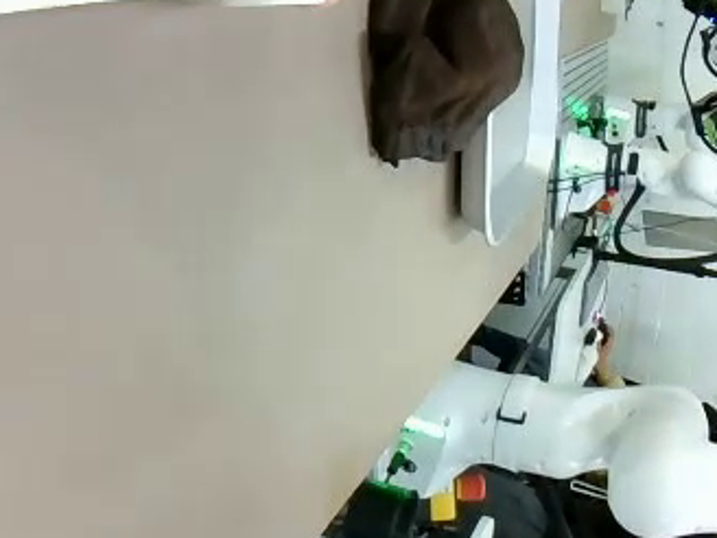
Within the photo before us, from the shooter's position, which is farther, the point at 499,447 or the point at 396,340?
the point at 499,447

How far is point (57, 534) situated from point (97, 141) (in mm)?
139

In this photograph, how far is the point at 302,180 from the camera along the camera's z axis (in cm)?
38.8

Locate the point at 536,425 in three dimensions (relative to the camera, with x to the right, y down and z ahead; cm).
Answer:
(20.7, 17.6, 88.5)

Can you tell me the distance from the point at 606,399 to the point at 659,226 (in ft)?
6.084

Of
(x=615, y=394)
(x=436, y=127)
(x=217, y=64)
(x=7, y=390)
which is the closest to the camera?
(x=7, y=390)

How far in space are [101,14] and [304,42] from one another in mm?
143

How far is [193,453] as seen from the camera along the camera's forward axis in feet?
1.094

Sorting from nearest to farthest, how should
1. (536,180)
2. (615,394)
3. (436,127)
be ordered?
(436,127) → (536,180) → (615,394)

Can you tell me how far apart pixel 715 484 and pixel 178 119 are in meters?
0.718

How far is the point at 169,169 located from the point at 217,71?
48 mm

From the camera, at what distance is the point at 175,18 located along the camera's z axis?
27.6cm

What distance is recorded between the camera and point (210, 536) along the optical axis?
358 millimetres

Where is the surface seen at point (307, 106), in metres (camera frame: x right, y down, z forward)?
(-0.024, -0.079, 0.379)

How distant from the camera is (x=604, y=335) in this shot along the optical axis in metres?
2.937

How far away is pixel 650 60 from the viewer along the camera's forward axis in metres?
3.263

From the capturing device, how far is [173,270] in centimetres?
30.1

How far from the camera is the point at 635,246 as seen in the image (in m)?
2.672

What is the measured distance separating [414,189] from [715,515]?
52.3cm

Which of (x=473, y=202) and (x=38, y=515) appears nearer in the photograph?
(x=38, y=515)

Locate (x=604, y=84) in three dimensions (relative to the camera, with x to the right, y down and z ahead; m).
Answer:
(0.855, -0.641, 2.618)

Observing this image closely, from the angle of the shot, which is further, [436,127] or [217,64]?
[436,127]

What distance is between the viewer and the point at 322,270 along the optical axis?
0.422m
